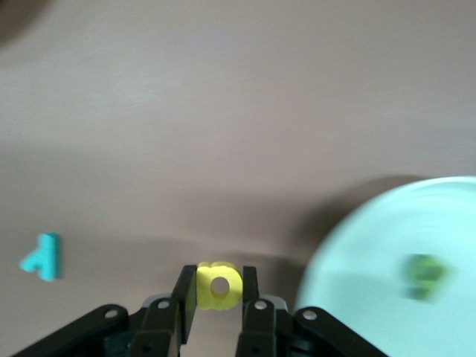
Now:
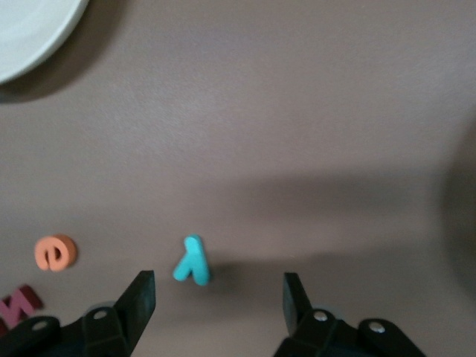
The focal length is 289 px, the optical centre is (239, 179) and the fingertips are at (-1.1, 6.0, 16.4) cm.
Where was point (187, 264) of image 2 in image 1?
[34, 258]
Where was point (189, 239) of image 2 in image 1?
[42, 236]
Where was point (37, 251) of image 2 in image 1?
out of view
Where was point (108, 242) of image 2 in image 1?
out of view
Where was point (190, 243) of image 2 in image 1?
[42, 239]
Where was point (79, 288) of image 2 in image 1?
out of view
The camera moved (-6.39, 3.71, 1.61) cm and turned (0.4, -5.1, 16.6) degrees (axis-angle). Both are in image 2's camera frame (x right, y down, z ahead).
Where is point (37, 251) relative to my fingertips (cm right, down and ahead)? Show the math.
In image 1: out of view, so can't triangulate
Depth by eye ≈ 20.1 cm
Right of the camera ≈ -14.3 cm
Down from the camera ≈ 5.0 cm
Offset = (right, down, depth) − fingertips = (-14.3, 5.0, 20.1) − (-1.1, 6.0, 16.4) = (-13.2, -1.0, 3.7) cm
Between the fingers? no
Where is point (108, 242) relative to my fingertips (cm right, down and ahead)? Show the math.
In image 1: out of view, so can't triangulate
Depth by eye ≈ 20.7 cm
Right of the camera = (x − centre x) × depth / focal length = (108 − 239) × 20.7 / 289 = -9.4 cm
Down from the camera = (y − centre y) × depth / focal length = (242 − 179) × 20.7 / 289 = 4.5 cm
Offset = (right, down, depth) − fingertips = (-9.4, 4.5, 20.7) − (-1.1, 6.0, 16.4) = (-8.3, -1.5, 4.3) cm
Between the fingers? no
